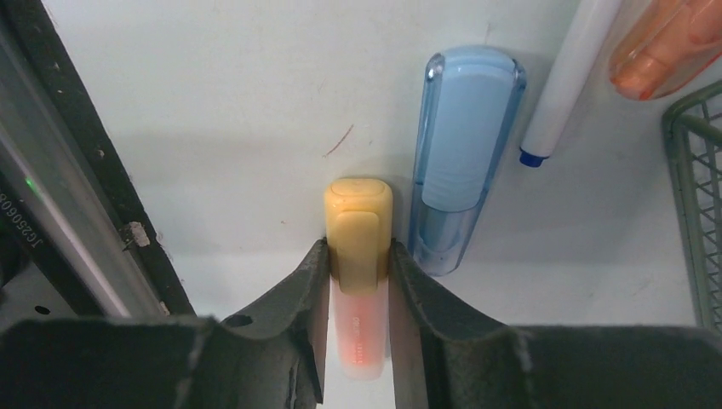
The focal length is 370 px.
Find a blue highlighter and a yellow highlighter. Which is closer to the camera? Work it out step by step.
Blue highlighter: at (474, 78), depth ≈ 10.0 cm
Yellow highlighter: at (357, 198), depth ≈ 12.1 cm
Comparison: 10.0 < 12.1
Closer to the camera: blue highlighter
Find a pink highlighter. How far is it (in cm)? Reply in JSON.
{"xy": [670, 47], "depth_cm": 9.2}
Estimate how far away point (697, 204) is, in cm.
13.0
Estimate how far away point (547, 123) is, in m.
0.11
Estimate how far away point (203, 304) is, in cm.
17.7
